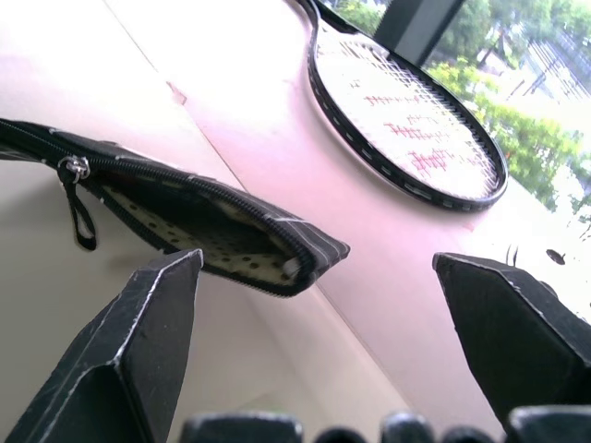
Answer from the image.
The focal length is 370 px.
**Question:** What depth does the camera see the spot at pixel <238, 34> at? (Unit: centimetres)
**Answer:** Estimated at 46.0 cm.

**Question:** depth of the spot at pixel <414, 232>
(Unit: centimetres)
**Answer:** 34.2 cm.

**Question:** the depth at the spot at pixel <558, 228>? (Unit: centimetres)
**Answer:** Somewhere near 41.3 cm.

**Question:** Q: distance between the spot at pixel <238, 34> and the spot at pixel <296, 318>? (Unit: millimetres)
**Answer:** ~377 mm

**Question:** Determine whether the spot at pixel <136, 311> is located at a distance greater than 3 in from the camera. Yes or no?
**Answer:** no

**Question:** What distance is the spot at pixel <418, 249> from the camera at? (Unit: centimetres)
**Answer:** About 33.0 cm from the camera.

